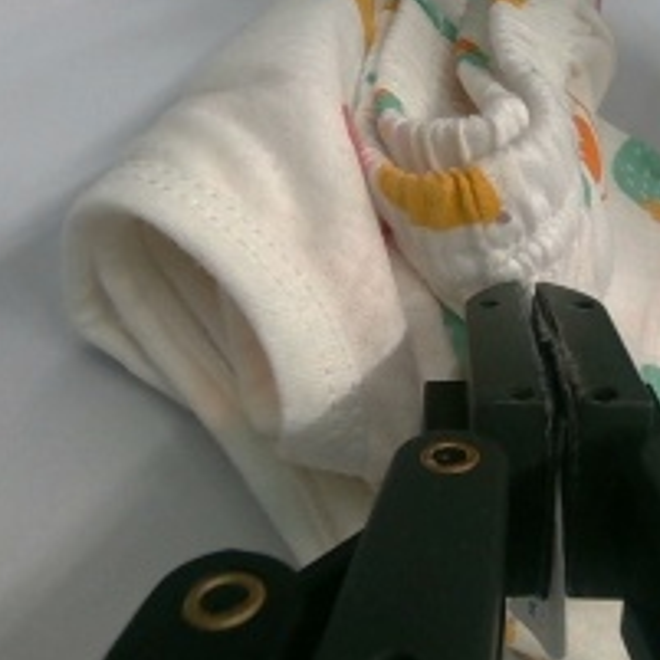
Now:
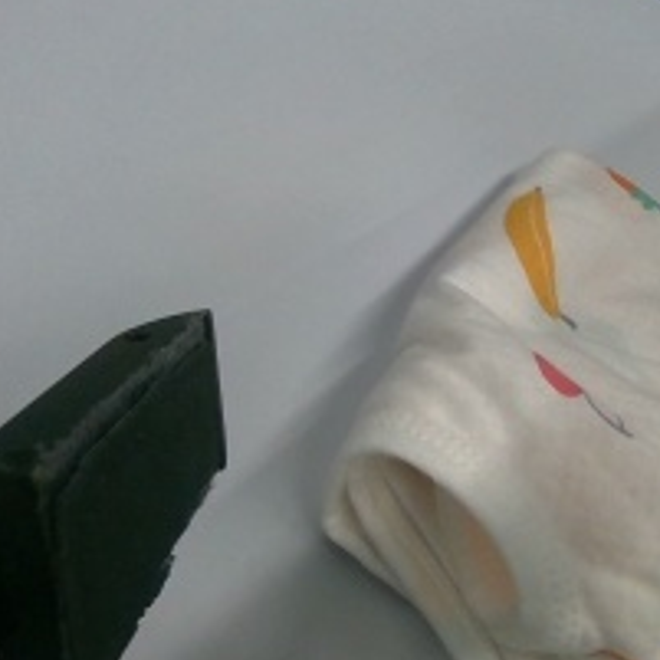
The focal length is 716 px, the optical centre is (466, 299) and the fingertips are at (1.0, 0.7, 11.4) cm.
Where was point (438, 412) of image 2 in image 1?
[205, 168]
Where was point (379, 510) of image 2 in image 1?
[147, 303]
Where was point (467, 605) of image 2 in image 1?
[247, 412]
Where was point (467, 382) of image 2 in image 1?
[250, 135]
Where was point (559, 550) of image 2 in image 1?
[343, 344]
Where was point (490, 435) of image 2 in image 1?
[272, 200]
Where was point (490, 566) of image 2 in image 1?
[258, 363]
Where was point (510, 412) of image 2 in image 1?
[302, 174]
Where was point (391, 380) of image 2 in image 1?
[151, 131]
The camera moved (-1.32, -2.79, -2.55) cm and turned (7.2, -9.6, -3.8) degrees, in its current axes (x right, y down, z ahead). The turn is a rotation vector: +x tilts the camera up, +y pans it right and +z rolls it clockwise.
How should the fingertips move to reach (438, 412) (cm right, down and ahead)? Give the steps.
Match in image 1: (205, 168)
Lens distortion: small
Without the rotation = (205, 168) rotated by (-7.2, 9.6, 3.8) degrees = (343, 251)
Shift in y = 251 − 412 = -161 px
Pixels from centre = 251 − 299 = -48 px
Depth = (focal length × move down − pixels from centre × move ahead) ÷ shift = (716 × (-2.79) − (-48) × (-2.55)) ÷ (-161) = (-1997.64 − 122.4) ÷ (-161) = -2120.04 ÷ (-161) = 13.2 cm
Right of the camera = (x − centre x) × depth ÷ focal length = (438 − 466) × 13.2 ÷ 716 = -0.5 cm
Down from the camera = (y − centre y) × depth ÷ focal length = (412 − 299) × 13.2 ÷ 716 = 2.1 cm
Offset = (right, down, depth) − fingertips = (-0.5, 2.1, 13.2) − (1.0, 0.7, 11.4) = (-1.5, 1.4, 1.8) cm
Is that point where the fingertips would close? no
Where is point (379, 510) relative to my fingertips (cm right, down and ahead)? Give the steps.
Match in image 1: (147, 303)
Lens distortion: small
Without the rotation = (147, 303) rotated by (-7.2, 9.6, 3.8) degrees = (278, 375)
Shift in y = 375 − 510 = -135 px
Pixels from centre = 375 − 299 = 76 px
Depth = (focal length × move down − pixels from centre × move ahead) ÷ shift = (716 × (-2.79) − 76 × (-2.55)) ÷ (-135) = (-1997.64 − (-193.8)) ÷ (-135) = -1803.84 ÷ (-135) = 13.4 cm
Right of the camera = (x − centre x) × depth ÷ focal length = (379 − 466) × 13.4 ÷ 716 = -1.6 cm
Down from the camera = (y − centre y) × depth ÷ focal length = (510 − 299) × 13.4 ÷ 716 = 3.9 cm
Offset = (right, down, depth) − fingertips = (-1.6, 3.9, 13.4) − (1.0, 0.7, 11.4) = (-2.6, 3.2, 2.0) cm
Is that point where the fingertips would close? no
